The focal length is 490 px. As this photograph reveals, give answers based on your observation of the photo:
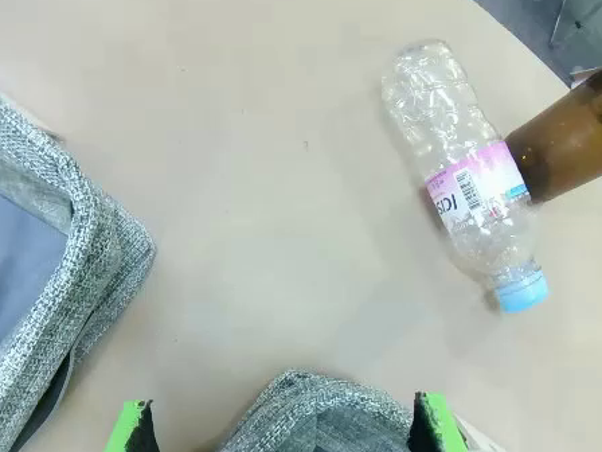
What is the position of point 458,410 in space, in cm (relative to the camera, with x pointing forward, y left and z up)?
(27.7, -10.1, -11.4)

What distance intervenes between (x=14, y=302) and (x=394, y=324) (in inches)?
8.68

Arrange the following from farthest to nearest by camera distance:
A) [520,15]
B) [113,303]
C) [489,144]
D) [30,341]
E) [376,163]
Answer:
[520,15], [376,163], [489,144], [113,303], [30,341]

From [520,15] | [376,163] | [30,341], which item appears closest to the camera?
[30,341]

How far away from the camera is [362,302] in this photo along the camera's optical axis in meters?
0.280

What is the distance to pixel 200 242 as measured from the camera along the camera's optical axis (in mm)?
268

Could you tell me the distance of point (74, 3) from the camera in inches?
11.26

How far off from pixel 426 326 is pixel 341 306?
0.184ft

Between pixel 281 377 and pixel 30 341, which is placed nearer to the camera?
pixel 30 341

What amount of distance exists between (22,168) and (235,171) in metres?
0.134

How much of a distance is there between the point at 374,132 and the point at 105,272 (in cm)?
19.3

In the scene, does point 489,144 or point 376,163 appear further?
point 376,163

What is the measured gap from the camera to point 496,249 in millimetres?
276

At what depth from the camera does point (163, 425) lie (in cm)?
24.1

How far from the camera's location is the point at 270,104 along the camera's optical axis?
29.7cm

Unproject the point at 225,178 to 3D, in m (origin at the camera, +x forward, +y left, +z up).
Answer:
(0.280, 0.044, 0.028)

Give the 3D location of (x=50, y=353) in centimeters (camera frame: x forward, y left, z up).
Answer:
(16.5, 9.7, -4.8)

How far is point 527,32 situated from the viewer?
5.125 ft

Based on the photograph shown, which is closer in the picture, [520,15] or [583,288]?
[583,288]

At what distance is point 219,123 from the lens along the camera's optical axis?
287 mm

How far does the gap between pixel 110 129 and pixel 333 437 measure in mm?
220

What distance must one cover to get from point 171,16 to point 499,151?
0.226 meters

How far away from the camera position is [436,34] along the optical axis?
340 millimetres
